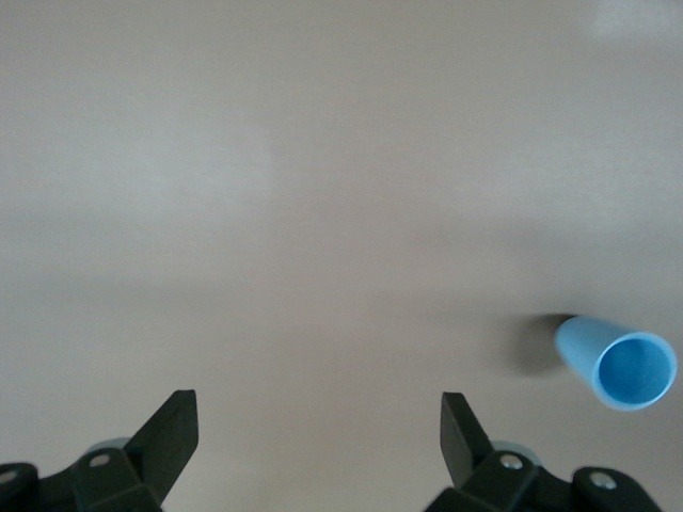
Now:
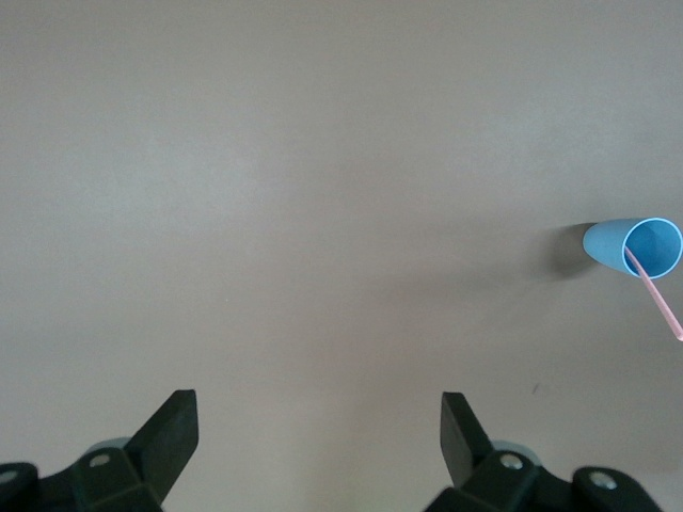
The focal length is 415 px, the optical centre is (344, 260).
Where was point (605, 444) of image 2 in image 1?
out of view
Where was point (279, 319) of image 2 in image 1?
[177, 366]
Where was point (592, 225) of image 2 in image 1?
[570, 318]
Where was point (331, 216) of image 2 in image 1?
[253, 256]
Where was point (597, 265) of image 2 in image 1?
[569, 365]
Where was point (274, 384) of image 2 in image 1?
hidden
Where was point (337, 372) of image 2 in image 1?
[238, 439]
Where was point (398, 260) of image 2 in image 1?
[327, 322]
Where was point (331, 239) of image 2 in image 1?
[250, 284]
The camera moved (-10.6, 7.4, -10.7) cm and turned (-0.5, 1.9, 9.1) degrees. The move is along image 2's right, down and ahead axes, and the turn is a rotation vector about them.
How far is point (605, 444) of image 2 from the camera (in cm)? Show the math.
In image 1: out of view, so can't triangulate
Depth by eye ≈ 66.7 cm
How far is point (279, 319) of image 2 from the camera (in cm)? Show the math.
In image 1: (177, 366)
Lens distortion: small
Without the rotation = (177, 366) rotated by (0.5, -1.9, -9.1) degrees = (180, 390)
Shift in x = 180 − 279 = -99 px
Pixels from centre = 180 − 344 = -164 px
Depth = (focal length × move right − pixels from centre × move ahead) / shift = (415 × (-10.6) − (-164) × (-10.7)) / (-99) = (-4399 − 1754.8) / (-99) = -6153.8 / (-99) = 62.2 cm
